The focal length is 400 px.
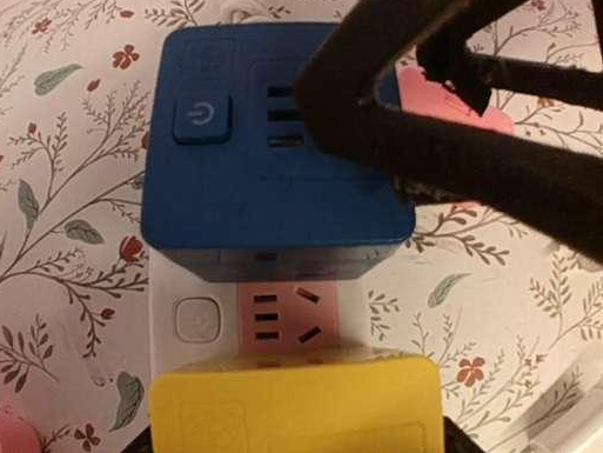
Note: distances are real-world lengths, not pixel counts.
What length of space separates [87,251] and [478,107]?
169 mm

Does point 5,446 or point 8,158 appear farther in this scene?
point 8,158

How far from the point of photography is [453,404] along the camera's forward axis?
15.3 cm

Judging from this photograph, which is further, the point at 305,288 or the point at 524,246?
the point at 524,246

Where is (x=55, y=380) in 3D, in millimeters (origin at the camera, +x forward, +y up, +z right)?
(148, -69, -111)

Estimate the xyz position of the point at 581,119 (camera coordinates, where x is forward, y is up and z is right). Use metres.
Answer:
(0.198, 0.066, 0.170)

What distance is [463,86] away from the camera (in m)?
0.117

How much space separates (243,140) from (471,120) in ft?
0.433

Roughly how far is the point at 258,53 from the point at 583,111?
217 millimetres

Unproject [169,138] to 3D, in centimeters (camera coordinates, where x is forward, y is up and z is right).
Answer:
(8.4, 2.0, -2.9)

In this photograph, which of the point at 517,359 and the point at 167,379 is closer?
the point at 167,379

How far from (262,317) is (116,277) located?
7.5 cm

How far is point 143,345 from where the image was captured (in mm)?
155

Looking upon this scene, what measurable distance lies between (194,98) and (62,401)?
0.486 ft

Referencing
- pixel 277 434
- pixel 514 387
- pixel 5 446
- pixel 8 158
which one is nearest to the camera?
pixel 277 434

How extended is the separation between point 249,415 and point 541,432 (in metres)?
0.160

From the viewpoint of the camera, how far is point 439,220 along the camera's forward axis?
175mm

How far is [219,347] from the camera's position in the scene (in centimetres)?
12.8

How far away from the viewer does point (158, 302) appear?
13.2 cm

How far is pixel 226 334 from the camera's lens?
130 mm

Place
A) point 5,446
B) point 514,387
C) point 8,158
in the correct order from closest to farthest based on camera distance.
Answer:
point 5,446 → point 514,387 → point 8,158

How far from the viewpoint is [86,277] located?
16.2 cm

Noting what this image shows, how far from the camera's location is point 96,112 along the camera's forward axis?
0.604ft
